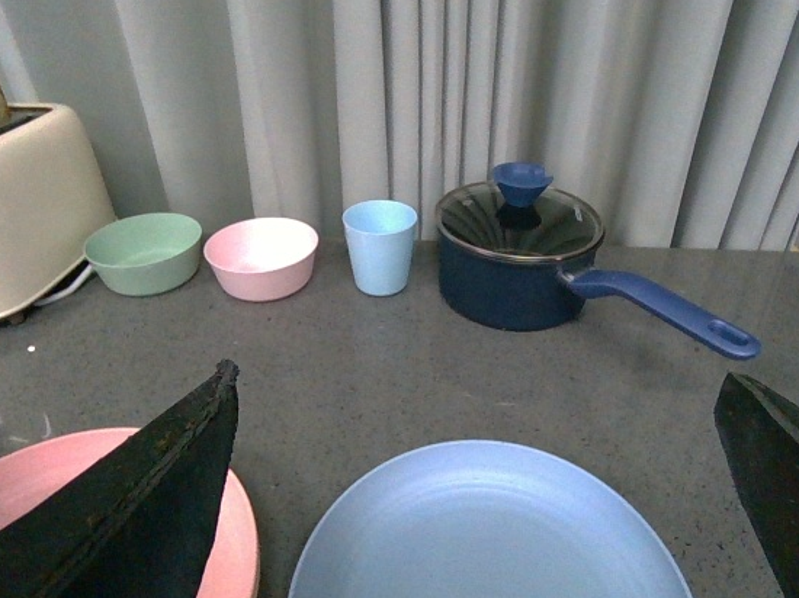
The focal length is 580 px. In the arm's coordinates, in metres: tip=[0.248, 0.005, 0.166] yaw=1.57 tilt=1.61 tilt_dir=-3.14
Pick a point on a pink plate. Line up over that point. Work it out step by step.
Pink plate: at (6, 488)
Spot straight below the gripper: below the image
Gap right in the image ≈ -0.279 m
Gap up in the image ≈ 0.175 m
Image right, in the arm's axes = (cos(yaw), sin(yaw)) = (cos(1.57), sin(1.57)) = (0.001, 1.000)
Image up, in the arm's axes = (-sin(yaw), cos(yaw)) = (-1.000, 0.001)
Move = gap right × image right + gap up × image up = -0.279 × (0.001, 1.000) + 0.175 × (-1.000, 0.001) = (-0.175, -0.279) m
Goal = tip + move = (0.248, 0.005) + (-0.175, -0.279) = (0.073, -0.274) m
Length of the move = √((-0.175)² + (-0.279)²) = 0.329 m
Lined up before moving (within 0.02 m)? 0.329 ≥ 0.02, so no
